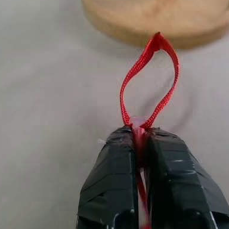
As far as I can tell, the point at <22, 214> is 10.1 centimetres from the camera.
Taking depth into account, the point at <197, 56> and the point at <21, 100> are 11.4 centimetres apart.
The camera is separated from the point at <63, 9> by 18.5 centimetres.
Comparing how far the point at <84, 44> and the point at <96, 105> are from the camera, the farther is the point at <84, 44>.
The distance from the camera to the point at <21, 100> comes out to 13.5 centimetres.
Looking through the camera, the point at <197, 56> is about 15.4 centimetres away.
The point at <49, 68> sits 15.0 centimetres from the camera.
